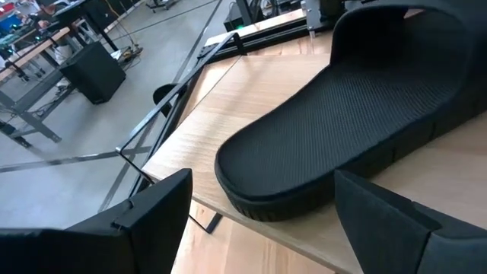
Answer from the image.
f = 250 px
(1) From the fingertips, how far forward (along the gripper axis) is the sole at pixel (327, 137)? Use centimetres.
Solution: 5.3 cm.
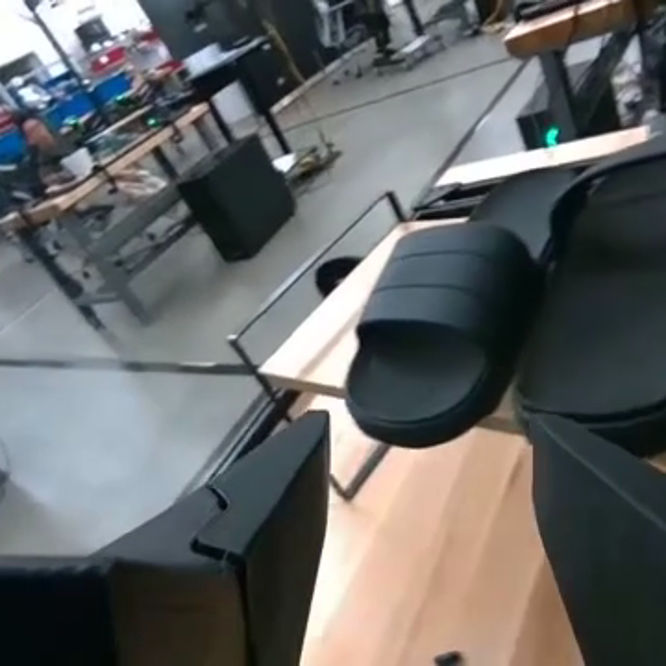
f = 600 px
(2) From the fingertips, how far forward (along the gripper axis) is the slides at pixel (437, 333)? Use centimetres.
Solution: 19.8 cm.
